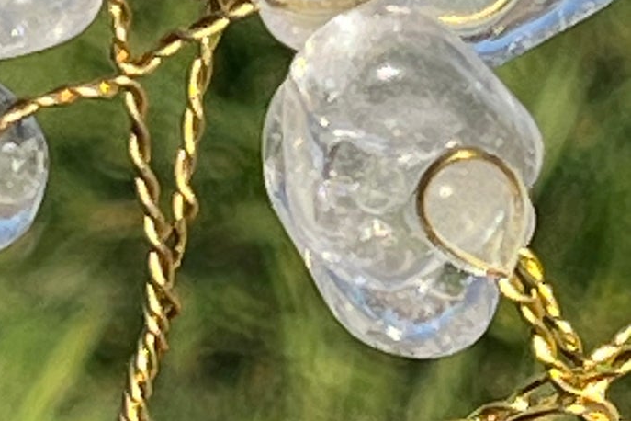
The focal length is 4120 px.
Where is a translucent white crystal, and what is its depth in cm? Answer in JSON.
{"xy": [401, 177], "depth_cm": 20.5}
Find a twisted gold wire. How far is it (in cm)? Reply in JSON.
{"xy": [153, 239], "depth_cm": 20.7}
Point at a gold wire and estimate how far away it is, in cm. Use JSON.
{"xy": [148, 186], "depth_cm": 20.6}
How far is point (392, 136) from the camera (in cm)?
20.5
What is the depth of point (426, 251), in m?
0.207
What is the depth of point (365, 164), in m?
0.206
